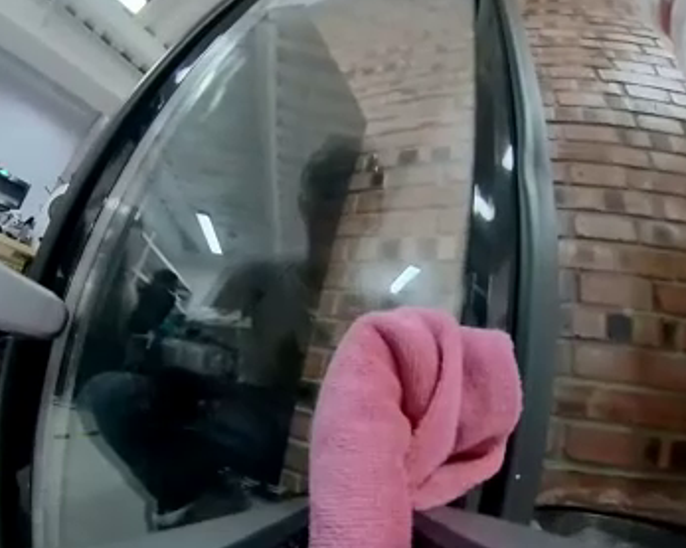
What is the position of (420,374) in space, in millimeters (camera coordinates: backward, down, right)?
(-91, 32, 25)

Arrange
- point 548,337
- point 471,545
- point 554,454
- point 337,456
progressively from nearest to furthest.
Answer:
1. point 471,545
2. point 337,456
3. point 548,337
4. point 554,454

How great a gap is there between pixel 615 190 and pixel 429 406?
62.5cm

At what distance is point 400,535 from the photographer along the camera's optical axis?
0.06 metres

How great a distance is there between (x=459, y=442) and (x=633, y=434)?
0.44m

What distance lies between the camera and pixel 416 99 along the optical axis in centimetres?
75.9

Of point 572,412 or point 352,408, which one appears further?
point 572,412

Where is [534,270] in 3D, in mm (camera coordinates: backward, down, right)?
(-132, -6, 93)

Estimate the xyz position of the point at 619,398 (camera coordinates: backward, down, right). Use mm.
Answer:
(-304, 157, 403)

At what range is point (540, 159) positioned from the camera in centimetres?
15.9

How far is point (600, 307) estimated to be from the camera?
1.231 feet

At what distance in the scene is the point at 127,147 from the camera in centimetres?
27.3

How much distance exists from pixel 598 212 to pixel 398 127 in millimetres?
491

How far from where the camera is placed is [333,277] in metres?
0.61

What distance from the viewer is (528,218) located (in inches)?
5.74

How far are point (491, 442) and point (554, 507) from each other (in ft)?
1.31

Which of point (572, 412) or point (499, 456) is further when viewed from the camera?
point (572, 412)

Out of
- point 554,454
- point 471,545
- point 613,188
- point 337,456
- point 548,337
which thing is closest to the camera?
point 471,545

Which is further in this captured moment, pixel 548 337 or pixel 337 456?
pixel 548 337

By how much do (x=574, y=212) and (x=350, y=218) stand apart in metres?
0.44

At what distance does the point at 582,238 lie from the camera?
0.43 meters

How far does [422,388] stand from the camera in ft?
0.29

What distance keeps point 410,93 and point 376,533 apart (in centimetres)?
93.0
